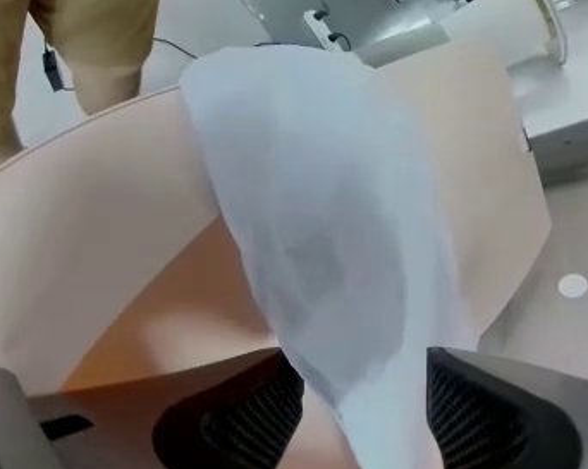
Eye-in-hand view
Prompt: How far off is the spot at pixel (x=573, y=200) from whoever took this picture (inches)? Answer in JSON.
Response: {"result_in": 13.0}

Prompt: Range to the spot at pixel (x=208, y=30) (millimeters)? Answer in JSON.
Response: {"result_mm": 703}

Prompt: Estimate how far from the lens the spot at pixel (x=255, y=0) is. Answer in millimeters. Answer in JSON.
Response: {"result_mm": 774}

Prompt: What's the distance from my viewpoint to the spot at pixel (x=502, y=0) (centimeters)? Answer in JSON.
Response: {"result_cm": 51.3}

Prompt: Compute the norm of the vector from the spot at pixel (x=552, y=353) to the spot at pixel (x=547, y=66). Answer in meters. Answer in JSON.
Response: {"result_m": 1.343}

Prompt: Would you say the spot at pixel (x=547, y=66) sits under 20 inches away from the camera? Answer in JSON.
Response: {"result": false}

